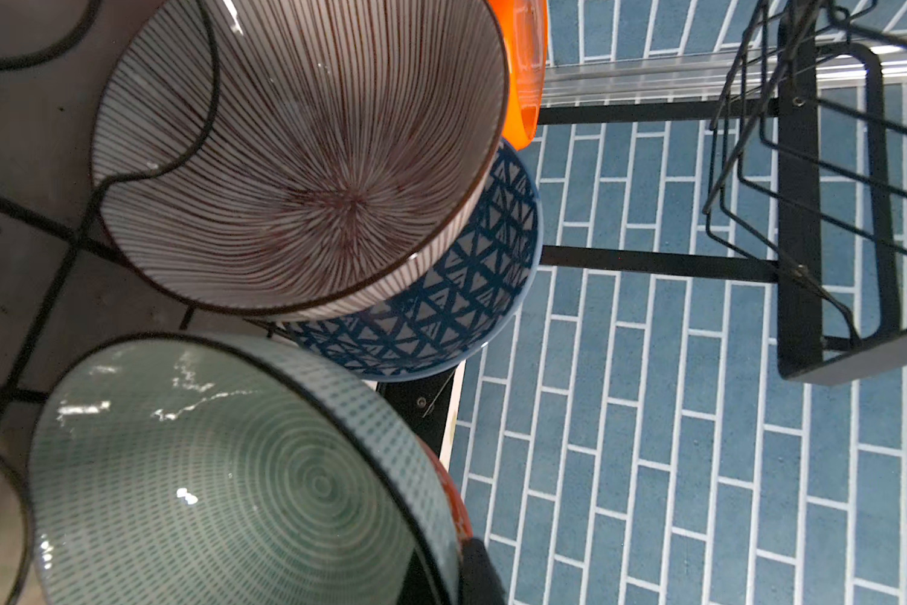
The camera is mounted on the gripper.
For the jaws to reach the striped bowl at (323,197), they need to travel 4.2cm to the left, 6.0cm up and 9.1cm forward.
Aligning the TCP with the blue bowl at (489,263) requires a shift to the right.
The estimated depth of the blue bowl at (489,263) from the camera is 16.7cm.
